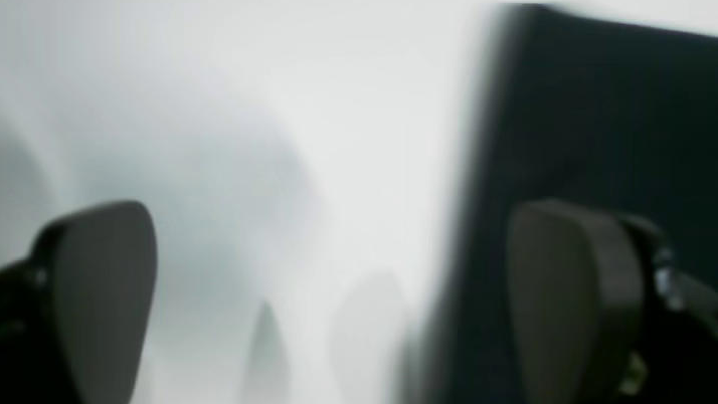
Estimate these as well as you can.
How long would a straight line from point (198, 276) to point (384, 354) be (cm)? About 7.0 cm.
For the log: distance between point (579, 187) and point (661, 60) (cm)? About 5.2 cm.
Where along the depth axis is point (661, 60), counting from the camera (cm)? About 19.4 cm.
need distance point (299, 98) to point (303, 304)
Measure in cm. About 7.2 cm.
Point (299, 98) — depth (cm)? About 19.6 cm.
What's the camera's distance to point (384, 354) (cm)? About 18.1 cm.
